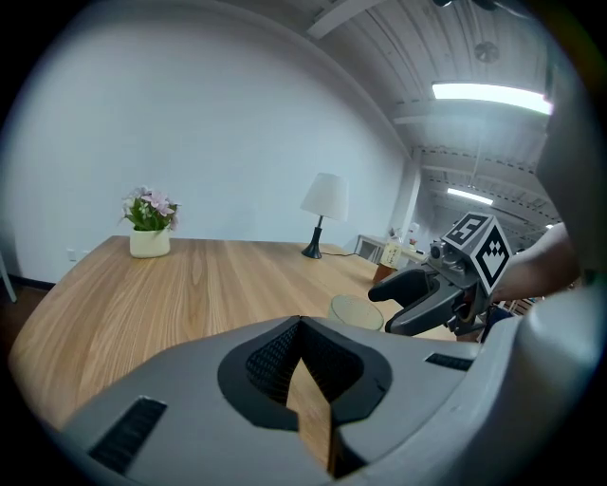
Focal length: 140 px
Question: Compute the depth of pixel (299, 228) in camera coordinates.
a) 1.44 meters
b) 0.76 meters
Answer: a)

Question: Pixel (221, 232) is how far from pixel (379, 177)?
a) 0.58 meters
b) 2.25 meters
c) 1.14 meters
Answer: b)

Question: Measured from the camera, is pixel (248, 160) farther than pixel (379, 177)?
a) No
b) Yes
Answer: a)

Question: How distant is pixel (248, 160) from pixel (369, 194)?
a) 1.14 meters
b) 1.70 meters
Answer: b)

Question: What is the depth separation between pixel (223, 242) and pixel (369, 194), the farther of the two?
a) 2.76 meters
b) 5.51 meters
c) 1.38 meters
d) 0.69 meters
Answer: c)

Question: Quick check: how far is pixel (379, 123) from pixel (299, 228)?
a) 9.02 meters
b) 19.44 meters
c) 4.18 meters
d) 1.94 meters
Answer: d)

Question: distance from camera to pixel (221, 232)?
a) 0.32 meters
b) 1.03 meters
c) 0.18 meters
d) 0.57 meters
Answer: b)

